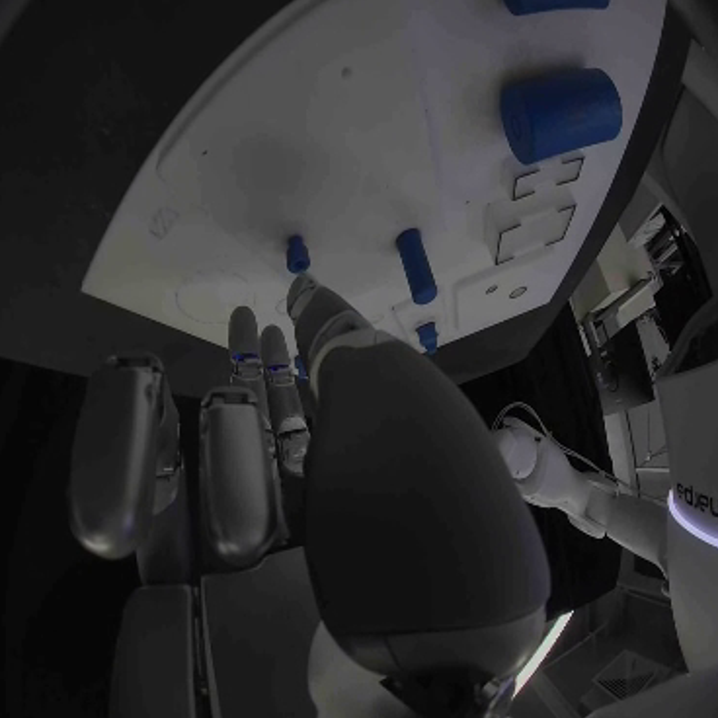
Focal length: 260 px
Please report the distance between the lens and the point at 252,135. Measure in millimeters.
87mm, roughly.
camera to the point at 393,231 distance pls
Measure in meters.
I'd say 0.158m.
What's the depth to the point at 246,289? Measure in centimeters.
It's about 18.3cm away.
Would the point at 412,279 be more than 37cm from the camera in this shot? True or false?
False
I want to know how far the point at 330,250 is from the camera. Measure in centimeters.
It's about 15.9cm away.
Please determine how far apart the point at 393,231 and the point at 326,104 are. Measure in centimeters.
I'd say 8.0cm.
